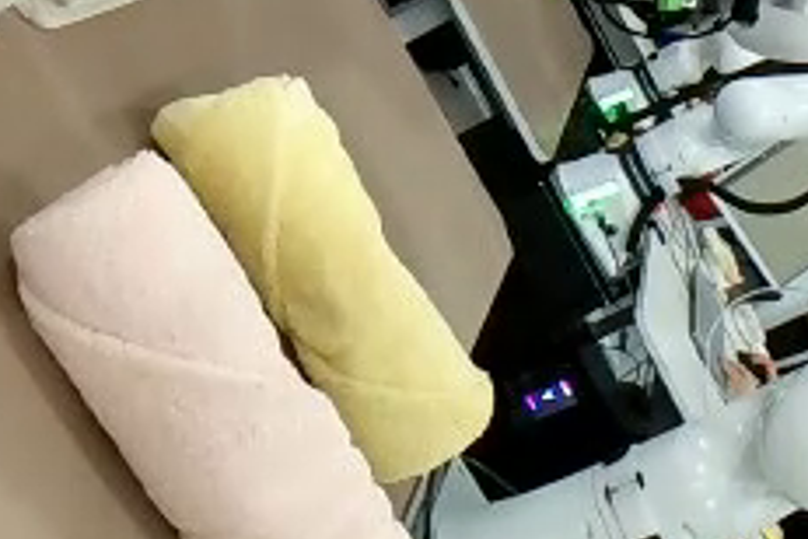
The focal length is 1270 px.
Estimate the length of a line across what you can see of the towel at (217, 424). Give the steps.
True size ≈ 7.3 cm
Edges: (136, 479), (296, 372)
Size in the image = √((296 − 136)² + (479 − 372)²) = 192 px
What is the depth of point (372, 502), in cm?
50.0
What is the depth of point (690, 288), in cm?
260.6
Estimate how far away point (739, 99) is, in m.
2.00
